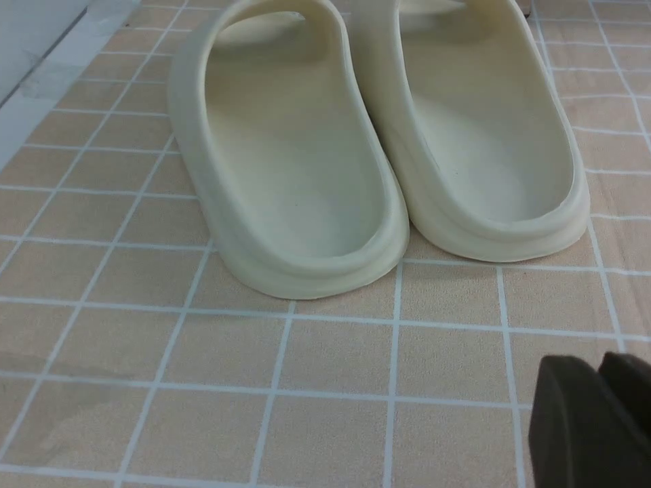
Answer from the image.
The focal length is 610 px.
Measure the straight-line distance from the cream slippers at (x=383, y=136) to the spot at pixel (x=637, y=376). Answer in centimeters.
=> 25.2
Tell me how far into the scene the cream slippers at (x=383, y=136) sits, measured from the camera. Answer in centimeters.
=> 33.9
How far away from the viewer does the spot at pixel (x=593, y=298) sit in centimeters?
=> 27.7
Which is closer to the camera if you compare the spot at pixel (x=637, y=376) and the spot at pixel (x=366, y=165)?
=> spot at pixel (x=637, y=376)
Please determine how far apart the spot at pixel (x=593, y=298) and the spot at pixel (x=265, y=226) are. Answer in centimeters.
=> 15.6
